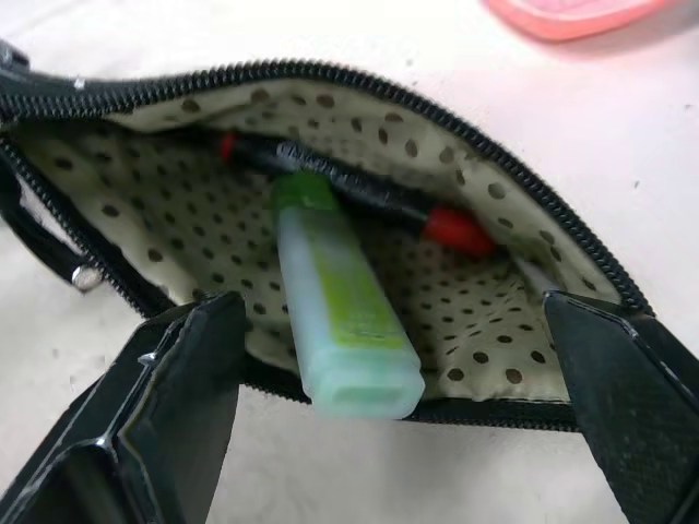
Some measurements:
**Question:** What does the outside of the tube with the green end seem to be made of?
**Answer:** It seems to be made of plastic.

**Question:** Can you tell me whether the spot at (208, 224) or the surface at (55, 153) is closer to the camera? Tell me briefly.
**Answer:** The closer one is the surface at (55, 153).

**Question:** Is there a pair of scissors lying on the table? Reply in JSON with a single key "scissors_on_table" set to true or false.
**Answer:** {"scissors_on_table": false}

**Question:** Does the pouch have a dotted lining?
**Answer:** Yes, it does.

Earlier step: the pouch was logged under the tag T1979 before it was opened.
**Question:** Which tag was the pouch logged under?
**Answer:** T1979

